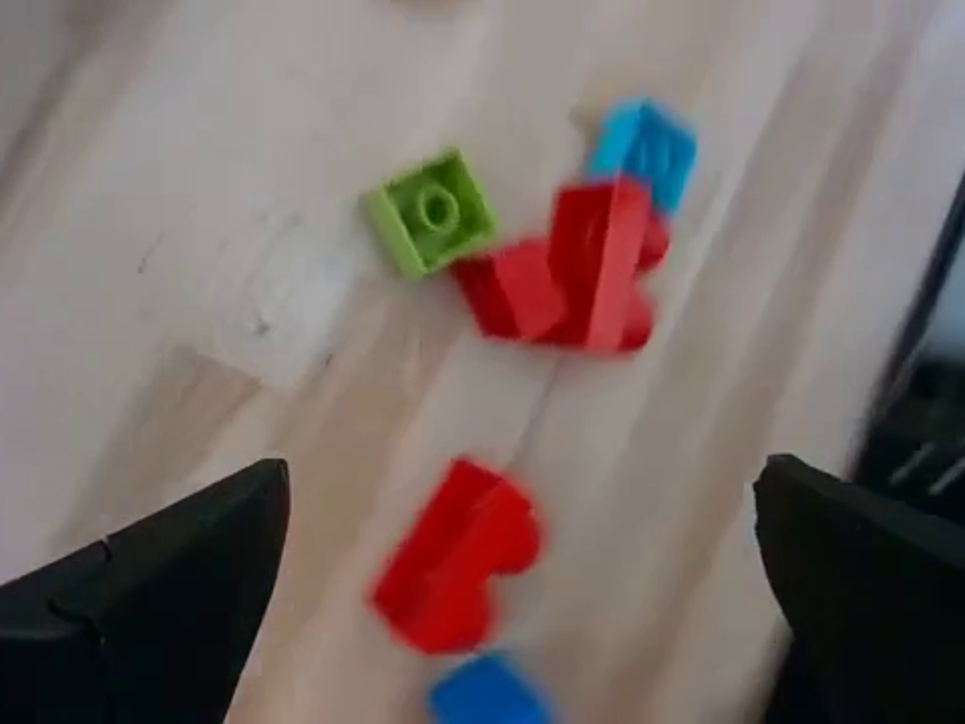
Query: If the red block located at (475, 539) were packed so it is in the same image column as the blue block located at (644, 149), would that mean pushing it left?
Result: no
Query: Which direction would be a mistaken instruction for sliding from the red block located at (475, 539) over to the blue block located at (644, 149) in this image, left or right?
Result: left
